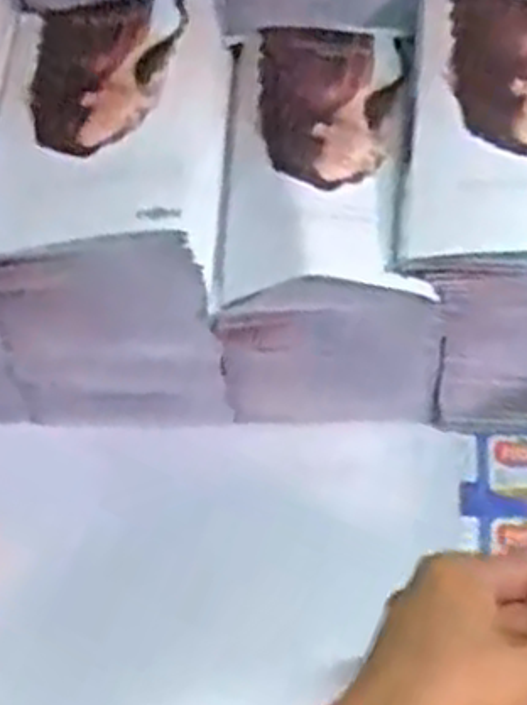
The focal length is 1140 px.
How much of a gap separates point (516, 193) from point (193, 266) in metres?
0.146

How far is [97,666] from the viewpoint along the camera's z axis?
548mm

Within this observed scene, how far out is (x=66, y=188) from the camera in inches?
20.60

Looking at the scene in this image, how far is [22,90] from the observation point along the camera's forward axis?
0.577 meters

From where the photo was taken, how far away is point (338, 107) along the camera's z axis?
22.37 inches

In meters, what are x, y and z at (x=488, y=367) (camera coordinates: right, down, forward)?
(0.109, 0.007, 0.548)

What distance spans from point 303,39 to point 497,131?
0.132 metres

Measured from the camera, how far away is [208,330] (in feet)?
1.775

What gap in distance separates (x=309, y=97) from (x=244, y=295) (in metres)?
0.116

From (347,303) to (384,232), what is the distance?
0.118 ft

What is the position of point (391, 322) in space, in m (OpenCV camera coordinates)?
(0.059, -0.014, 0.530)

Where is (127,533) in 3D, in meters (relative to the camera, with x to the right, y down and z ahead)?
(-0.069, 0.092, 0.577)

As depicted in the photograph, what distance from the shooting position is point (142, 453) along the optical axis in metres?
0.594

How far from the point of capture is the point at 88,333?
0.546 m

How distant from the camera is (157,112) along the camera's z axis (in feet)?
1.791

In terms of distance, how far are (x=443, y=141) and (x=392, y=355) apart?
0.105 m

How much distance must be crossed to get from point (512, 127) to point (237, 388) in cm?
18.4

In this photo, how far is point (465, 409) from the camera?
1.889 feet
